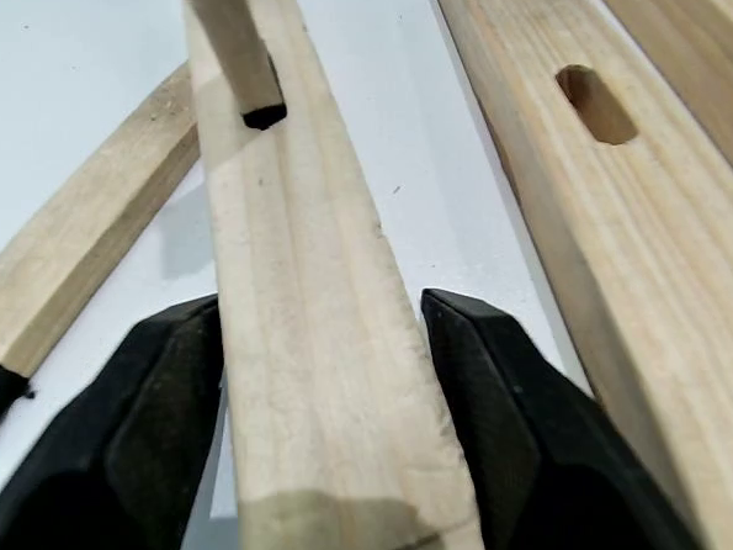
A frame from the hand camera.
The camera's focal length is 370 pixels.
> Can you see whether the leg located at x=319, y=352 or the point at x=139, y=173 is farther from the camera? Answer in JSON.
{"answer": "point at x=139, y=173"}
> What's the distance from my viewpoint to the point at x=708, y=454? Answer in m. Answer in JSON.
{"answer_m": 0.067}
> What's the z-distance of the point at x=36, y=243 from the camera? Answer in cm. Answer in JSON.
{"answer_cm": 9.4}
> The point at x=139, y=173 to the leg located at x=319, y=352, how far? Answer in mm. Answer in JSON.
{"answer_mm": 84}
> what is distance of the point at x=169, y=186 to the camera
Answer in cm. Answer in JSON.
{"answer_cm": 12.1}
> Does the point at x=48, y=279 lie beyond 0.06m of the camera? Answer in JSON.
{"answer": true}
